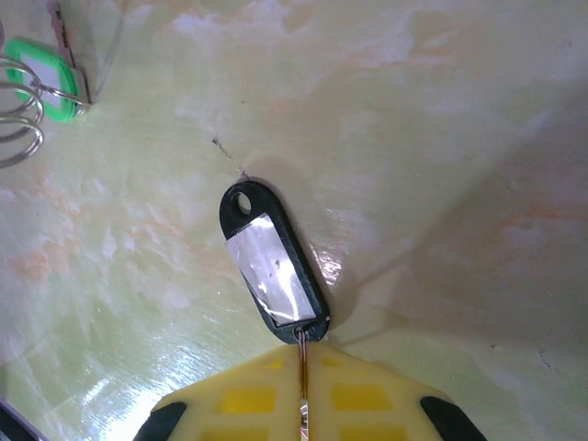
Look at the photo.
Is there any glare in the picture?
Yes, bright reflections on the glossy surface
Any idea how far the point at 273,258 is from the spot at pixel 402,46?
Approximately 5.8cm.
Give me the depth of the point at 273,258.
Approximately 9.7cm.
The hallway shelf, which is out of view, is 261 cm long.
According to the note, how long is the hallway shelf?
The hallway shelf is 261 cm long.
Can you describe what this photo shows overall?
A yellow gripper with black parts reaches in from the bottom edge, with a dark key tag just beyond its fingertips on a shiny, marbled surface. In the upper left corner there are a green key tag and a coil of silvery metal wire. A shadow falls across the right side of the surface.
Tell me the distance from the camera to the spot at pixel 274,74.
Approximately 8.4cm.
